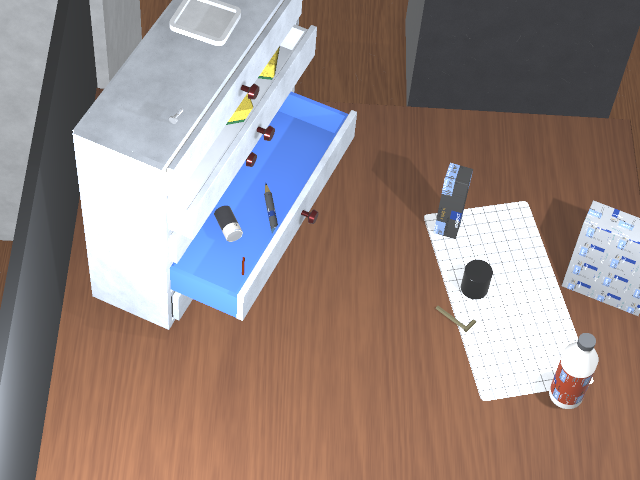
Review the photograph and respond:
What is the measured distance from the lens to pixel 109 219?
8.068 feet

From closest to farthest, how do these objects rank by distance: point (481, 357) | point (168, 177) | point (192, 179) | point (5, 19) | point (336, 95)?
point (168, 177) < point (192, 179) < point (481, 357) < point (5, 19) < point (336, 95)

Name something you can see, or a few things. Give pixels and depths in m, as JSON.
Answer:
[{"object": "battery", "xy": [228, 223], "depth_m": 2.635}, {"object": "tray", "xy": [206, 20], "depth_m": 2.471}]

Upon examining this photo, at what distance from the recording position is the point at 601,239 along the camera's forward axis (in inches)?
102.98

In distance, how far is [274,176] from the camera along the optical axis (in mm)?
2747

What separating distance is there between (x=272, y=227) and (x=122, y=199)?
1.184 ft

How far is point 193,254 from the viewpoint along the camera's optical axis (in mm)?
2630

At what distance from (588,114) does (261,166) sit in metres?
1.72

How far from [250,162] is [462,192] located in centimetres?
40.8

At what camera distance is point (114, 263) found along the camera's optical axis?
2564mm

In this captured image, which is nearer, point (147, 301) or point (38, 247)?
point (38, 247)

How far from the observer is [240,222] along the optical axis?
2678mm

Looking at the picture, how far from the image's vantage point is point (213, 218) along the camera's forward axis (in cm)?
268.0

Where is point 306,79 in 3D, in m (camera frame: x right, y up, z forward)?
(-0.040, 0.474, 4.278)

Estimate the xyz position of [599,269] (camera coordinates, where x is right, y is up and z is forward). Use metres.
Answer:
(0.518, -0.055, 2.681)

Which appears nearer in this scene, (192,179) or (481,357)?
(192,179)

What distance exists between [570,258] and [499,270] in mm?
145

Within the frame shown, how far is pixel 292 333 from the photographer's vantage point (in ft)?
8.76
